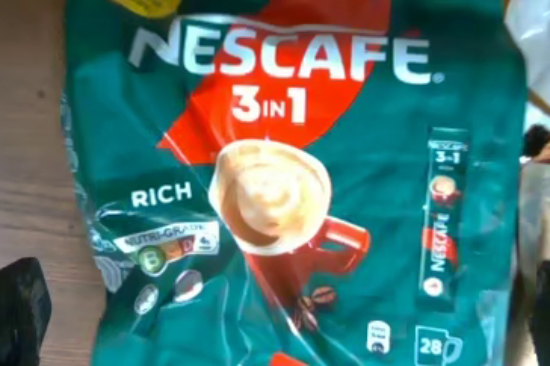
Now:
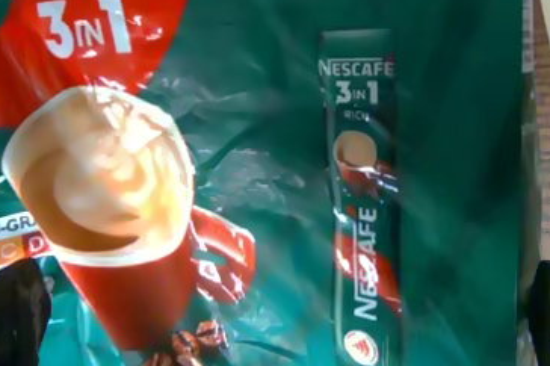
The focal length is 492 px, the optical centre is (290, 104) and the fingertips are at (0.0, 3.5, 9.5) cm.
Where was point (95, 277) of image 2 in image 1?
[261, 261]
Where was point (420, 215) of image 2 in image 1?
[471, 216]
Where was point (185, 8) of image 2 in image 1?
[350, 105]
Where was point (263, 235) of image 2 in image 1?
[374, 230]
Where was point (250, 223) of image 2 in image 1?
[366, 224]
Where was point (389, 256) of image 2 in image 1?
[453, 237]
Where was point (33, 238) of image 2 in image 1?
[185, 241]
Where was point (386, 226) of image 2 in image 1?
[453, 222]
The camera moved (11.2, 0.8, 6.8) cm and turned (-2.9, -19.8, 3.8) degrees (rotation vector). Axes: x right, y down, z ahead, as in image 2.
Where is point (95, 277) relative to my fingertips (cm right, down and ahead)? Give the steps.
Same point in image 1: (261, 261)
Lens distortion: small
Without the rotation = (261, 261) rotated by (2.9, 19.8, -3.8) degrees = (444, 236)
Parallax in x = 444 - 95 = 349 px
Pixels from centre = 444 - 290 = 154 px
Depth = (focal length * move right - pixels from centre * move ahead) / parallax = (492 * 11.2 - 154 * 6.8) / 349 = (5510.4 - 1047.2) / 349 = 4463.2 / 349 = 12.8 cm
Right of the camera = (x - centre x) * depth / focal length = (95 - 290) * 12.8 / 492 = -5.1 cm
Down from the camera = (y - centre y) * depth / focal length = (277 - 104) * 12.8 / 492 = 4.5 cm
From the fingertips = (right, down, depth) - fingertips = (-5.1, 4.5, 12.8) - (0.0, 3.5, 9.5) = (-5.1, 1.0, 3.3) cm
Would closing now pinch that exact spot? no
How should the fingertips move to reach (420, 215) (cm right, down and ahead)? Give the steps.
Same point in image 1: (471, 216)
Lens distortion: small
Without the rotation = (471, 216) rotated by (2.9, 19.8, -3.8) degrees = (708, 191)
Parallax in x = 708 - 420 = 288 px
Pixels from centre = 708 - 290 = 418 px
Depth = (focal length * move right - pixels from centre * move ahead) / parallax = (492 * 11.2 - 418 * 6.8) / 288 = (5510.4 - 2842.4) / 288 = 2668 / 288 = 9.3 cm
Right of the camera = (x - centre x) * depth / focal length = (420 - 290) * 9.3 / 492 = 2.5 cm
Down from the camera = (y - centre y) * depth / focal length = (215 - 104) * 9.3 / 492 = 2.1 cm
From the fingertips = (right, down, depth) - fingertips = (2.5, 2.1, 9.3) - (0.0, 3.5, 9.5) = (2.5, -1.4, -0.2) cm
Would closing now pinch that exact spot? maybe
